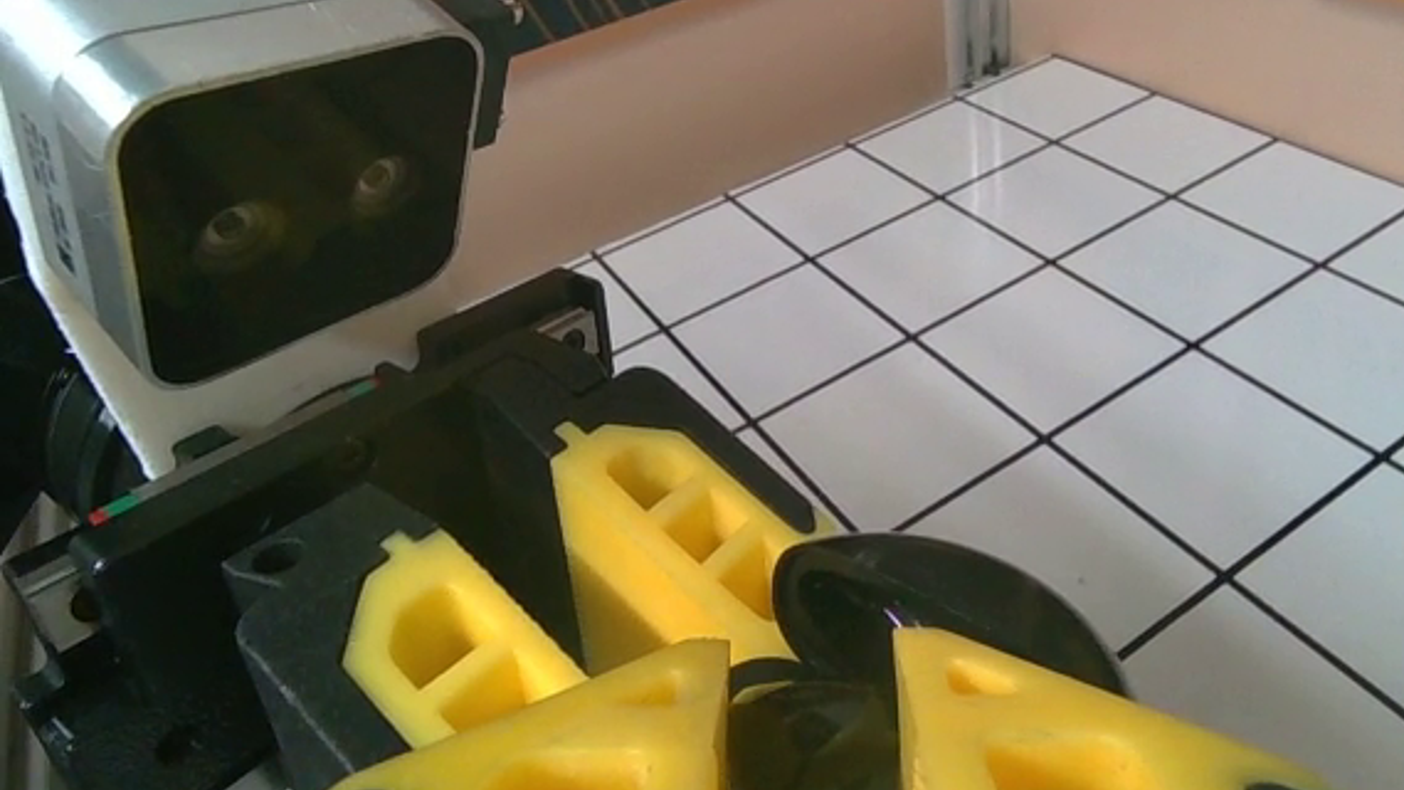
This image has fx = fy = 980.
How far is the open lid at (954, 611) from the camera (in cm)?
11.6
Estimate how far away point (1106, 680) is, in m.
0.10
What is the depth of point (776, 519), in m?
0.14
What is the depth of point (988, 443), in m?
0.45
